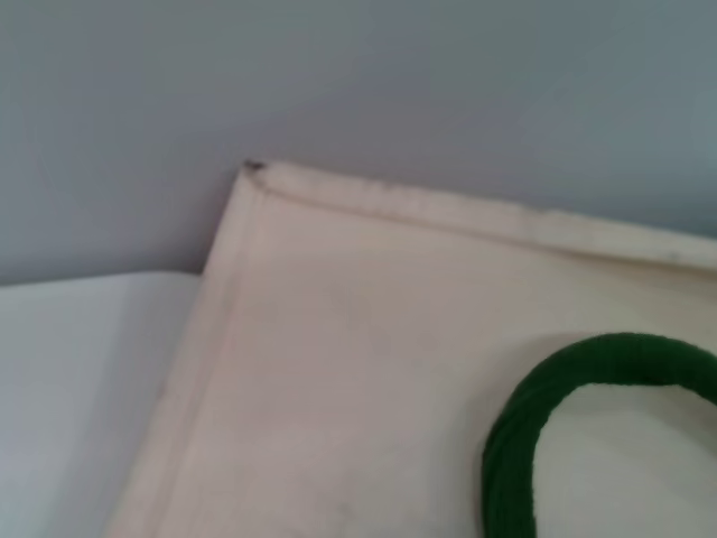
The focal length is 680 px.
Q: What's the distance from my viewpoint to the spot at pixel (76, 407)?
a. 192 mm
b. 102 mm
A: a.
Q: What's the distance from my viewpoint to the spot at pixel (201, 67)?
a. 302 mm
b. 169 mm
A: b.
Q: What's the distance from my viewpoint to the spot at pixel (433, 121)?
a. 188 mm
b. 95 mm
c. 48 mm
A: a.
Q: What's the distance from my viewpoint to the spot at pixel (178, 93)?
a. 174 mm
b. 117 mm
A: a.
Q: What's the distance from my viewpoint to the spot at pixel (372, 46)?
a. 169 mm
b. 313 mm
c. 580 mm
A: a.
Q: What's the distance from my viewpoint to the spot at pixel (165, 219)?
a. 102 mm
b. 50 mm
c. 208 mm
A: c.
